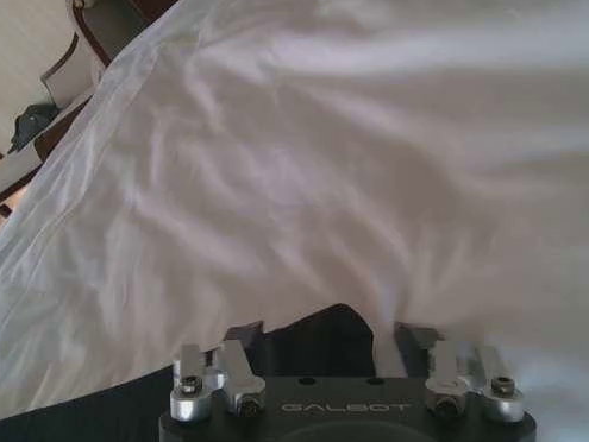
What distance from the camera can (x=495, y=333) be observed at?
0.172 meters

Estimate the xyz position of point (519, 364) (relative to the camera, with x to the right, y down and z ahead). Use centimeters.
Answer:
(7.9, 5.0, 15.9)

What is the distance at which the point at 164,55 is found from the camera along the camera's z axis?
36.11 inches

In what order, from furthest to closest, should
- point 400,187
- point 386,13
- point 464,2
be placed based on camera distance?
point 386,13
point 464,2
point 400,187

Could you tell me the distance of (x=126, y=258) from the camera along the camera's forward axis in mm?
433

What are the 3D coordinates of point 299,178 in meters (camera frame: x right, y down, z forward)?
(0.004, -0.031, 0.346)

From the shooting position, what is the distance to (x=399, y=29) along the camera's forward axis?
0.365 meters

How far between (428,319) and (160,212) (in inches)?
12.40

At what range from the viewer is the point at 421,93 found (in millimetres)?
319

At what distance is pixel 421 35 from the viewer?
13.44 inches

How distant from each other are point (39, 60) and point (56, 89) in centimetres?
23.8

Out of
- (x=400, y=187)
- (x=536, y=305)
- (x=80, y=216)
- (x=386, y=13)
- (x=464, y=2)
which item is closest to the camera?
(x=536, y=305)

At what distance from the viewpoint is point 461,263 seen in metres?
0.209

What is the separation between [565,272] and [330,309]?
0.108 meters

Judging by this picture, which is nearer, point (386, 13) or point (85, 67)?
point (386, 13)

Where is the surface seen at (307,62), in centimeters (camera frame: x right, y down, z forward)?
(1.3, -15.6, 46.1)

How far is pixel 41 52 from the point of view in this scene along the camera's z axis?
3.493 meters

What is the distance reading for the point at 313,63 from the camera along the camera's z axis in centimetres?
45.1

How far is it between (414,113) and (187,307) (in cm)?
20.6

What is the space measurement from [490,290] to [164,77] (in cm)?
74.7

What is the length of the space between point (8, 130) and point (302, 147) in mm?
4355

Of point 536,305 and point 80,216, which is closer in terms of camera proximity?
point 536,305

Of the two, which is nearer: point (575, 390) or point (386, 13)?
point (575, 390)
